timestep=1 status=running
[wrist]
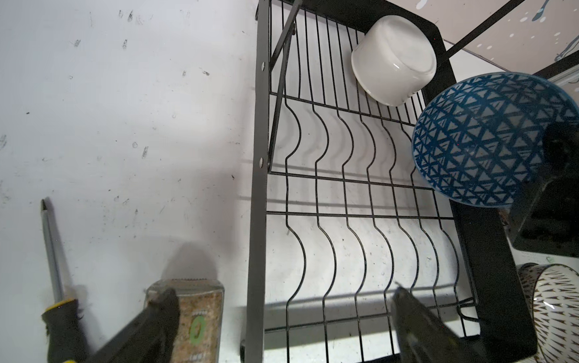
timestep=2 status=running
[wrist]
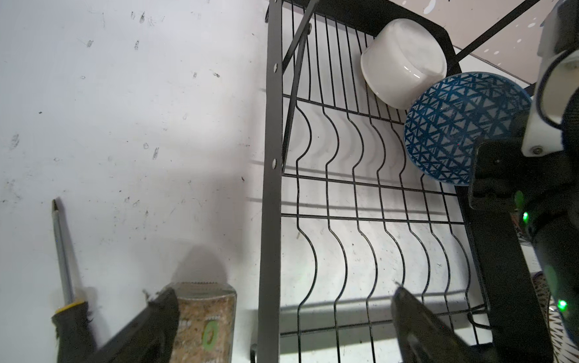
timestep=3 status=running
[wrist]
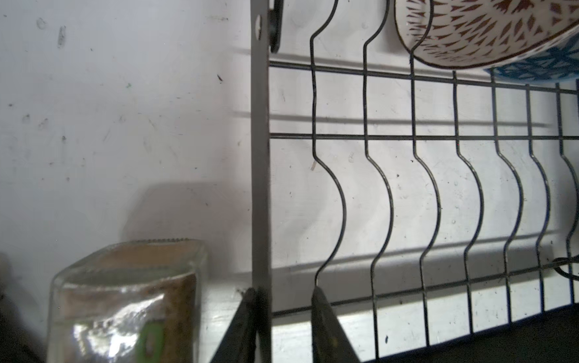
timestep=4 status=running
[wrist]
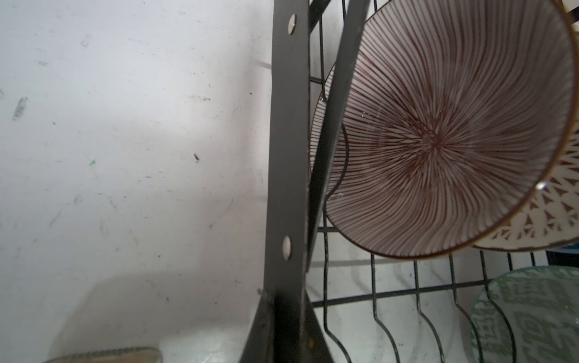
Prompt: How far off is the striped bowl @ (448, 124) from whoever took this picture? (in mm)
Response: 116 millimetres

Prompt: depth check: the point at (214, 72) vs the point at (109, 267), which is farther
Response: the point at (214, 72)

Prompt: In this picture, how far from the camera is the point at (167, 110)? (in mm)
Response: 129 millimetres

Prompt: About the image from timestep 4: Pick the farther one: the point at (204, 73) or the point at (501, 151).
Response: the point at (204, 73)

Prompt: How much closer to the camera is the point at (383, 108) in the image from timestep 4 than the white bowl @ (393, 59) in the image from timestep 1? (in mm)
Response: 128 millimetres

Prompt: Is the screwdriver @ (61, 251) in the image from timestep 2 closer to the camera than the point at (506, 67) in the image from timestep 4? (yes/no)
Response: no

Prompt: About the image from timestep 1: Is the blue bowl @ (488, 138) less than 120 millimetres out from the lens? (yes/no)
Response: no

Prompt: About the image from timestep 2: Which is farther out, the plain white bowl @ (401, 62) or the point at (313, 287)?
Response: the plain white bowl @ (401, 62)

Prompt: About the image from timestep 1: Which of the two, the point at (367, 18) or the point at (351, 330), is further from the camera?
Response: the point at (367, 18)

